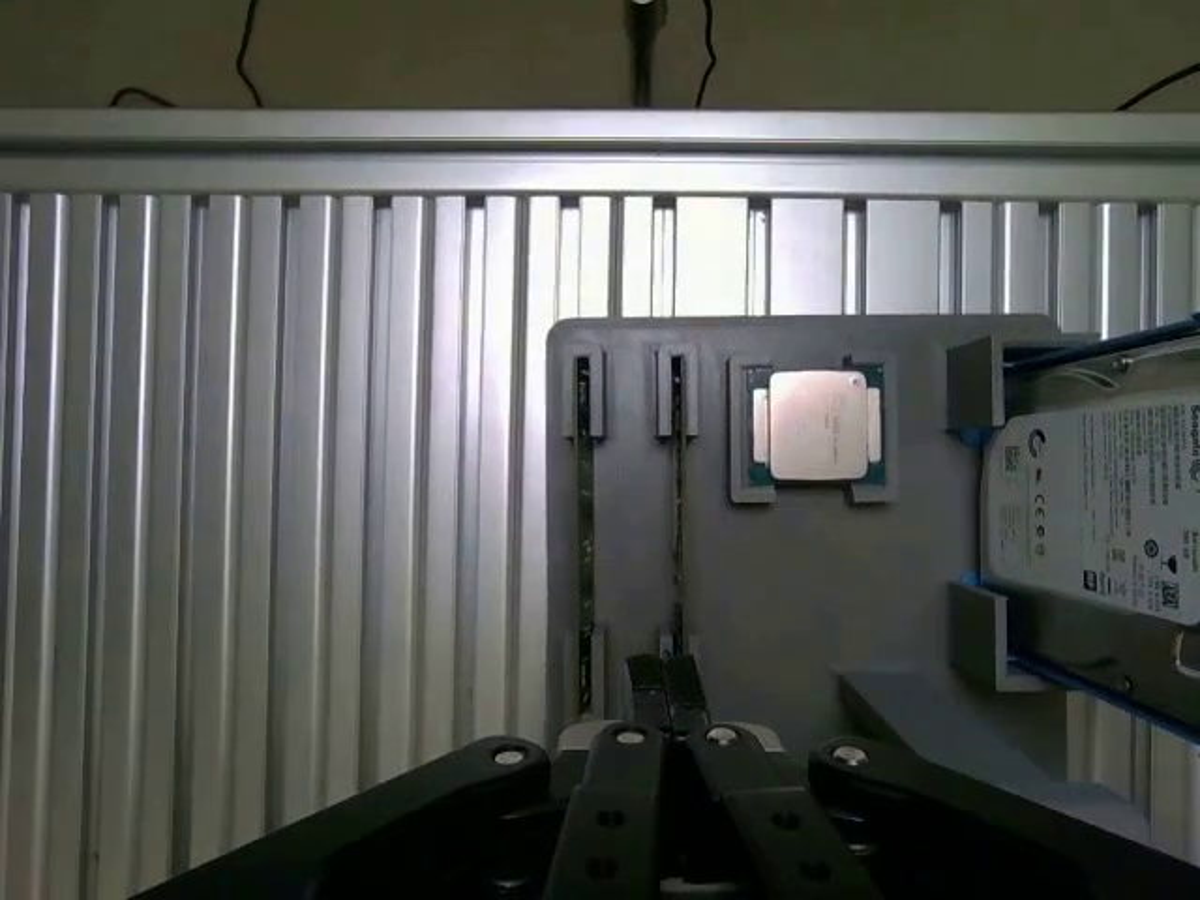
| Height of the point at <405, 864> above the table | 218 millimeters. |
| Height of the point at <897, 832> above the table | 209 millimeters. |
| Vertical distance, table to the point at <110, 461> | 0 millimeters. |
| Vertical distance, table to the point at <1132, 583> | 96 millimeters. |
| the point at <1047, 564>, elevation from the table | 56 millimeters. |
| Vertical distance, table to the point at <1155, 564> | 105 millimeters. |
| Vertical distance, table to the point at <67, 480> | 0 millimeters. |
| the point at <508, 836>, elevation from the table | 207 millimeters. |
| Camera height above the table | 306 millimeters. |
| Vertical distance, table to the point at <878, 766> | 204 millimeters. |
